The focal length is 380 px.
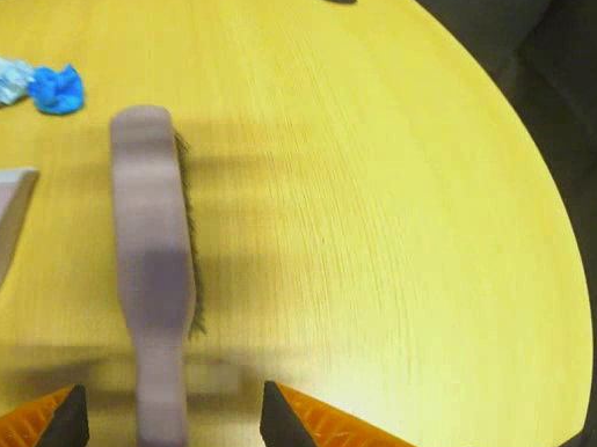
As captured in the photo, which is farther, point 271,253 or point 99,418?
point 271,253

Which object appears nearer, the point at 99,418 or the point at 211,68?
the point at 99,418

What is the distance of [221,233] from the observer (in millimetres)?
217

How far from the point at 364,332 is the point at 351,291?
0.095ft

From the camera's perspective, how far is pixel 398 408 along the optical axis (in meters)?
0.196

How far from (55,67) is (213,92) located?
0.511 ft

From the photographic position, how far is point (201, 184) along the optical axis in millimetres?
229

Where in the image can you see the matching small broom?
(152, 291)

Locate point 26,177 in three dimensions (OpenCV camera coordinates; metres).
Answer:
(-0.174, -0.039, 0.193)

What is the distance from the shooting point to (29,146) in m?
0.217

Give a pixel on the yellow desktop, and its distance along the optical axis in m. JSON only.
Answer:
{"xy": [407, 233], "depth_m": 0.247}

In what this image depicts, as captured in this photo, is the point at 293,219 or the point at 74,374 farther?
the point at 293,219

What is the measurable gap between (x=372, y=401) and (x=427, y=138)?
22.4 cm

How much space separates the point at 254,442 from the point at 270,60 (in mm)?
321

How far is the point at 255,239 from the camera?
22.0cm

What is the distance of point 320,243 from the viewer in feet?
0.748

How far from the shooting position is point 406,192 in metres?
0.261

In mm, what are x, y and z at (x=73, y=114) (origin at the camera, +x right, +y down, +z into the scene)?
(-165, -102, 237)

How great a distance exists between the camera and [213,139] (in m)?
0.247
